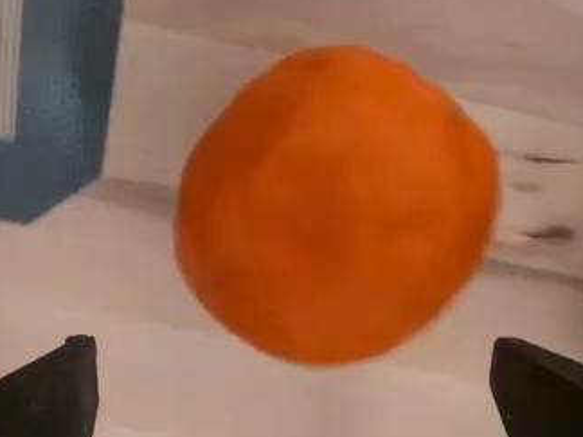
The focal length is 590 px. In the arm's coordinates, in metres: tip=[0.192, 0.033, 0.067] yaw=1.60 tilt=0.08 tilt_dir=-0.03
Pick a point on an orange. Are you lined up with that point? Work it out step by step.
Orange: at (335, 202)
Spot straight below the gripper: (296, 309)
Error right in the image ≈ 0.007 m
Error up in the image ≈ 0.024 m
Image right, in the arm's axes = (cos(yaw), sin(yaw)) = (cos(1.60), sin(1.60)) = (-0.029, 1.000)
Image up, in the arm's axes = (-sin(yaw), cos(yaw)) = (-1.000, -0.029)
Move = error right × image right + error up × image up = 0.007 × (-0.029, 1.000) + 0.024 × (-1.000, -0.029) = (-0.024, 0.006) m
Target = tip + move = (0.192, 0.033) + (-0.024, 0.006) = (0.168, 0.039) m
Distance to move = √((-0.024)² + 0.006²) = 0.025 m
Lined up (within 0.02 m)? 0.025 ≥ 0.02, so no
